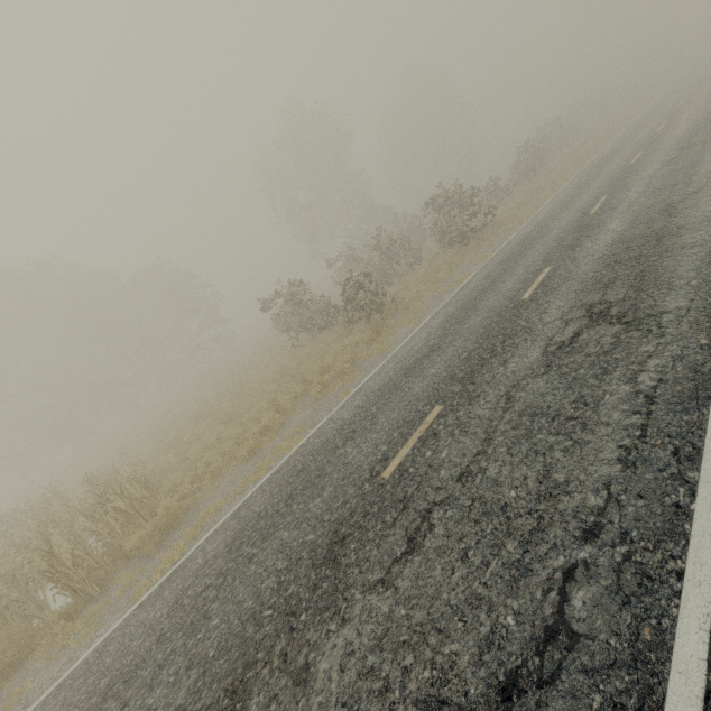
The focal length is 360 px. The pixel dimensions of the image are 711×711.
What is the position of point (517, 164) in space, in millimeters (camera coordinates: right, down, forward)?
(12880, -15210, 28592)

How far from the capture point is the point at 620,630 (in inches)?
106

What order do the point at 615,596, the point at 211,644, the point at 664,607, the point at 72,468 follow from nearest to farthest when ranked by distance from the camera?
the point at 664,607, the point at 615,596, the point at 211,644, the point at 72,468

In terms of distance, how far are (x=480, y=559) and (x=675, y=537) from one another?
1655 millimetres

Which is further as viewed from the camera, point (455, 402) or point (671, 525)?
point (455, 402)

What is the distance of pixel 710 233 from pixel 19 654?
1651 cm

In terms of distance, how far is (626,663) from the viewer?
2.53 meters

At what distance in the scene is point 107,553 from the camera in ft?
29.9

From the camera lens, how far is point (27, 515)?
579 inches

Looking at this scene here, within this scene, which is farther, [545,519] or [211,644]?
[211,644]

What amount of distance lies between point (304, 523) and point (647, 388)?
517cm

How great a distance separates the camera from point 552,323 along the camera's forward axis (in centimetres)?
703

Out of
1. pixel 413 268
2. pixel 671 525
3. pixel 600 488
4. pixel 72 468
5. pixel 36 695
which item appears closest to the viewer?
pixel 671 525

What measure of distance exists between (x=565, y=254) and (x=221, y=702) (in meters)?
11.5

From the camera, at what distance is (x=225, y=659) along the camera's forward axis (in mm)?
4249

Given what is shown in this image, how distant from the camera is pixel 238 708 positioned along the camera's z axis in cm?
366

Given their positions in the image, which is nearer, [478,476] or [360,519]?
[478,476]

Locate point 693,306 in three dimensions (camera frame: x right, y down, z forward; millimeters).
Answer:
(5055, -730, 5385)

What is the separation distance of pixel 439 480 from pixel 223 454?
8.54m
